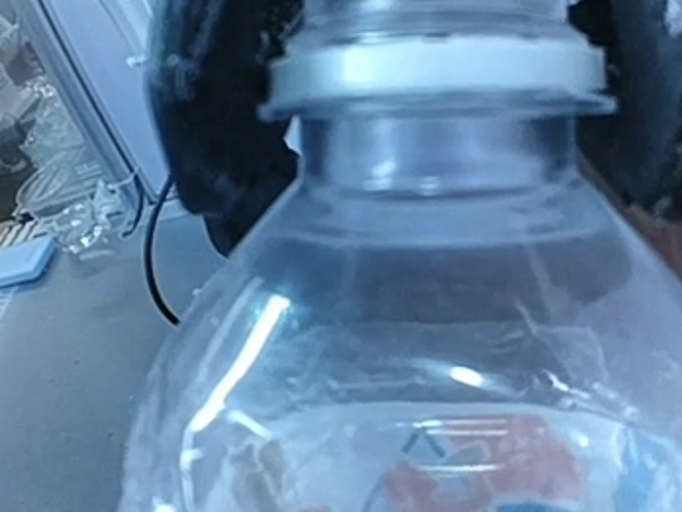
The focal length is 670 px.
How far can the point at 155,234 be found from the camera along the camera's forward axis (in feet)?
2.479

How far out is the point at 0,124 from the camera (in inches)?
47.46

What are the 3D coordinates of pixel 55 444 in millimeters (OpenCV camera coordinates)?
(-262, 171, 555)

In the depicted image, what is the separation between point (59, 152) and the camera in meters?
0.991

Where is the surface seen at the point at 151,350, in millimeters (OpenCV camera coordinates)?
(-179, 89, 608)

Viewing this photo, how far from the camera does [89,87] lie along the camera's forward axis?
714 mm

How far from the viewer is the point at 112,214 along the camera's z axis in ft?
2.627

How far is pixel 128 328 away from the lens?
643 mm

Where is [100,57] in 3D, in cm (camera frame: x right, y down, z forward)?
(-27.3, -21.3, 69.0)

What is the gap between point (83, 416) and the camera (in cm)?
57.2

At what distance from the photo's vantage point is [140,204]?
2.620 ft

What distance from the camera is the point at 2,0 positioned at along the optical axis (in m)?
1.119
